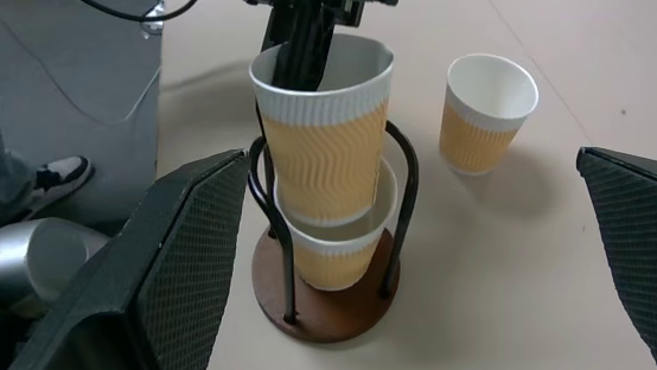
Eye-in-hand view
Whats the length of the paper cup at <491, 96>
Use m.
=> 0.099
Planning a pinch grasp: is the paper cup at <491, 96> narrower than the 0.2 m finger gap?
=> Yep
